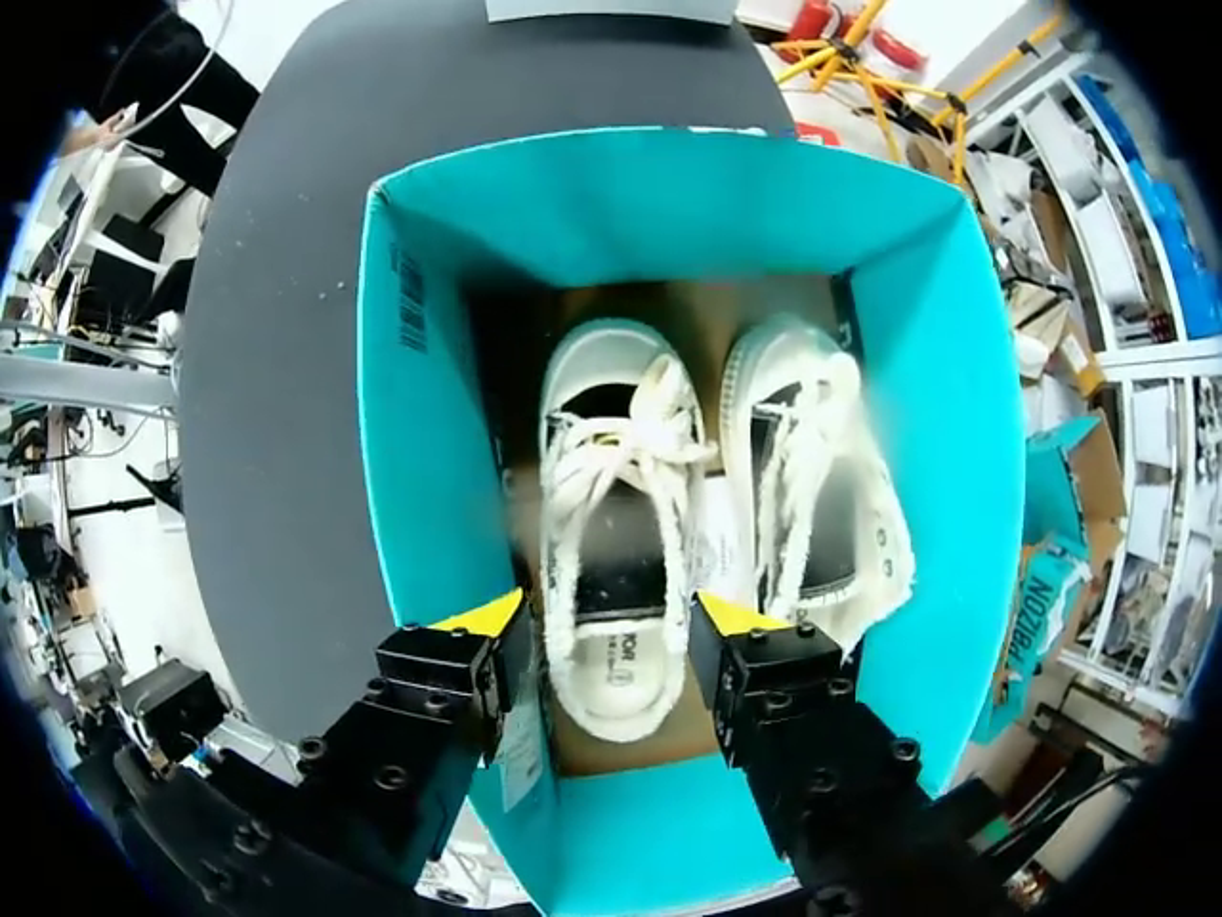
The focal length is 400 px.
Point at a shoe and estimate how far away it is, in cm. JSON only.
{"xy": [625, 449], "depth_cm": 18.3}
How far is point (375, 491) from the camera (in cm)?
10.9
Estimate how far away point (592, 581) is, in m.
0.181
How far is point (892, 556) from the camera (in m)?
0.176
